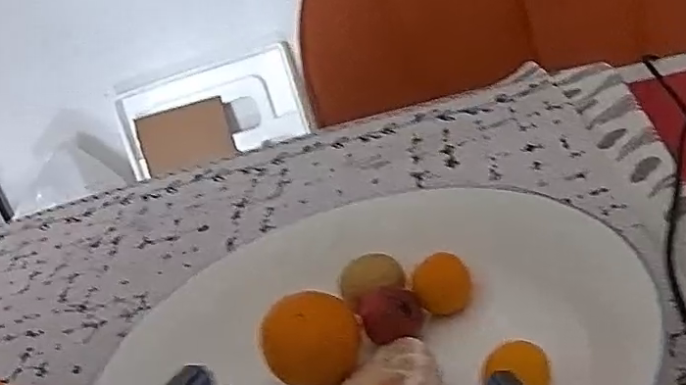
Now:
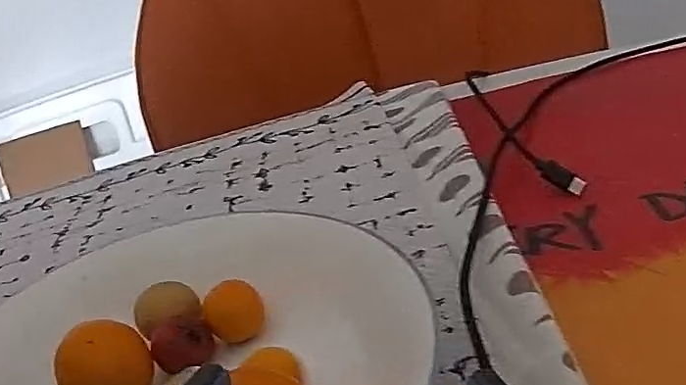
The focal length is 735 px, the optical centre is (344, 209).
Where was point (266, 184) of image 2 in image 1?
[453, 160]
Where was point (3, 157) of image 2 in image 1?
[142, 131]
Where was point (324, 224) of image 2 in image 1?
[529, 199]
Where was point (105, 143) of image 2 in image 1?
[246, 119]
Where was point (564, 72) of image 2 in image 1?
out of view
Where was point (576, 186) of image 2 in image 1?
out of view
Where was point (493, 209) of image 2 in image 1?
out of view
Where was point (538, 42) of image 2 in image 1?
out of view
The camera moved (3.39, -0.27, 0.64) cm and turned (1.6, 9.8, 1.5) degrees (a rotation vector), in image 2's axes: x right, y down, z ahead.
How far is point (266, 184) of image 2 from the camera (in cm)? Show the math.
In image 1: (453, 160)
Lens distortion: small
Corrected for the turn = (453, 160) rotated by (-1.6, -9.8, -1.5) degrees = (325, 180)
Disparity in x = 325 - 266 = 59 px
Pixels from centre = 325 - 344 = -19 px
Depth = (focal length * move right - pixels from centre * move ahead) / disparity = (735 * 3.39 - (-19) * 0.64) / 59 = (2491.65 - (-12.16)) / 59 = 2503.81 / 59 = 42.4 cm
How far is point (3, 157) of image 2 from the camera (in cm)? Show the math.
In image 1: (142, 131)
Lens distortion: too large to triangulate
Depth by eye: about 170.0 cm
